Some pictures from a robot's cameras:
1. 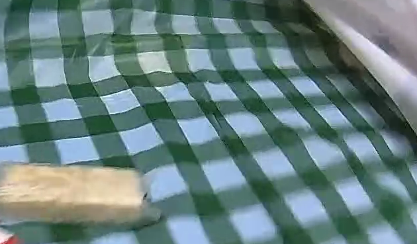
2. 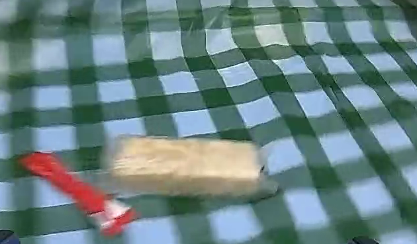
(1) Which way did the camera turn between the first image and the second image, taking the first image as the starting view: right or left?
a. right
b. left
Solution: b. left
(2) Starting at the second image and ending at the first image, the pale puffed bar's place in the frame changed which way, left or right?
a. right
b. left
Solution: b. left
